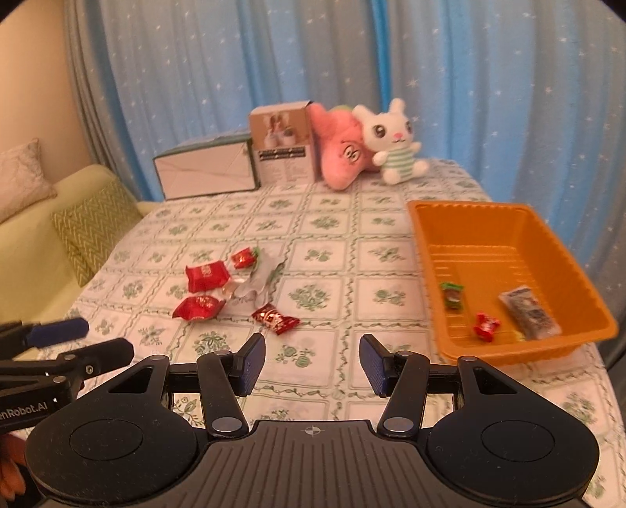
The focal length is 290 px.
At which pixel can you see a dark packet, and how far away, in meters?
[526,311], 0.261 meters

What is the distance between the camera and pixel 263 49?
740 millimetres

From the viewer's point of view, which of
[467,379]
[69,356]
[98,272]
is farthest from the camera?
[98,272]

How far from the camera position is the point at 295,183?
65.2 cm

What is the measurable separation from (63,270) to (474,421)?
1484 mm

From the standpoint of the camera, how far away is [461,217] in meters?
0.39

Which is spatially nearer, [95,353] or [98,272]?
[95,353]

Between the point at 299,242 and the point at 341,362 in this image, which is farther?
the point at 299,242

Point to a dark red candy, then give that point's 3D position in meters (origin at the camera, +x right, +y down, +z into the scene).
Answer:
[276,319], at (-0.039, 0.053, 0.320)

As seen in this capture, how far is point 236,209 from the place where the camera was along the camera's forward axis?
0.58 meters

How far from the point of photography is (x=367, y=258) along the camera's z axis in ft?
1.34

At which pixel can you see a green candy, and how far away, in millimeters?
(452, 295), 313 millimeters

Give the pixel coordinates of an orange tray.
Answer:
[430,242]

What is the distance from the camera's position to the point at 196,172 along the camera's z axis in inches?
25.34

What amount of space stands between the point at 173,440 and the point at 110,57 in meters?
1.58

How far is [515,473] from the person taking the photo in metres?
0.04

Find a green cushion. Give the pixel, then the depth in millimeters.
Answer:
[94,227], 1007 millimeters

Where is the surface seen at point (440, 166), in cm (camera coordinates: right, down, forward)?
(32.9, -26.6, 66.6)

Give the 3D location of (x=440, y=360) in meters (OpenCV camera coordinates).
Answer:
(0.128, 0.090, 0.263)

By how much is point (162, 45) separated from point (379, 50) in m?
0.84

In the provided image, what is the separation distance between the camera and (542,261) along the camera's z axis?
31.0cm

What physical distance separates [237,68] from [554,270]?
1.01 metres
